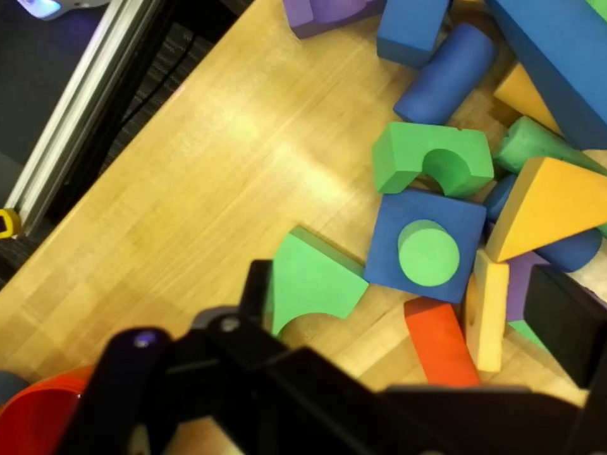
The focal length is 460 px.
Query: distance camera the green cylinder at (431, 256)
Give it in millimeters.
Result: Estimated at 297 mm.
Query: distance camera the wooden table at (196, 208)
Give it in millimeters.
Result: Estimated at 412 mm.
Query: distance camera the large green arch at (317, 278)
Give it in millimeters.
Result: Estimated at 363 mm.
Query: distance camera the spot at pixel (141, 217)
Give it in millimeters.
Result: Estimated at 422 mm.
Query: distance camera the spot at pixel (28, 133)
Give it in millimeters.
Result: Estimated at 458 mm.
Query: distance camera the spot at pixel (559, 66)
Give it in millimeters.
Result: Estimated at 266 mm.
